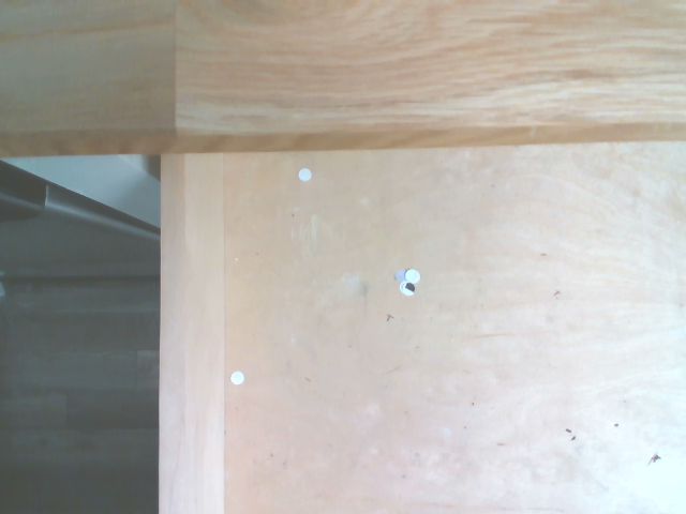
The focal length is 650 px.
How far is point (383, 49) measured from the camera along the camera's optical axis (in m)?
0.215

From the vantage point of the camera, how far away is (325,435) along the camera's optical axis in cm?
39.8

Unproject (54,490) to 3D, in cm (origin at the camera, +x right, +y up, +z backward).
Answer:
(-54.4, -45.1, -123.0)

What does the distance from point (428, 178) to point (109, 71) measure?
227mm

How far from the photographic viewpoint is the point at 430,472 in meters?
0.395

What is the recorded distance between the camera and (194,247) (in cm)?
33.5

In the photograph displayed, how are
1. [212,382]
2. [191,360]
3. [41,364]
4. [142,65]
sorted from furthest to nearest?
1. [41,364]
2. [212,382]
3. [191,360]
4. [142,65]

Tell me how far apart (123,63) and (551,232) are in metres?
0.275

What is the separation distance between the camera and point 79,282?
1238 millimetres

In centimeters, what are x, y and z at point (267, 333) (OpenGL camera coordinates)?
(-4.8, -5.1, -40.2)

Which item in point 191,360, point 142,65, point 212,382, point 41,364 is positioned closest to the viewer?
point 142,65

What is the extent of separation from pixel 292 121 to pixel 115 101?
0.193 ft

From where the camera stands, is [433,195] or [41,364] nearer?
[433,195]

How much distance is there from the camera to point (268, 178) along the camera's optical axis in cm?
40.6

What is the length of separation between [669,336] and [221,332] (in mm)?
270

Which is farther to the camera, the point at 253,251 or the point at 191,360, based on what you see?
the point at 253,251

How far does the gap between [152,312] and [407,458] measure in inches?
36.56

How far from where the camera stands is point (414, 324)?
1.310ft

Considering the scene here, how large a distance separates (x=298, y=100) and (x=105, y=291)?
3.671 feet

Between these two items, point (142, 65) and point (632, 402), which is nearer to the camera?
point (142, 65)

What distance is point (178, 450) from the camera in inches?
11.80

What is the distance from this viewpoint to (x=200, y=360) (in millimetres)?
341

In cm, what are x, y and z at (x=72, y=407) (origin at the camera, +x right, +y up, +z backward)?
(-51.1, -29.5, -123.3)
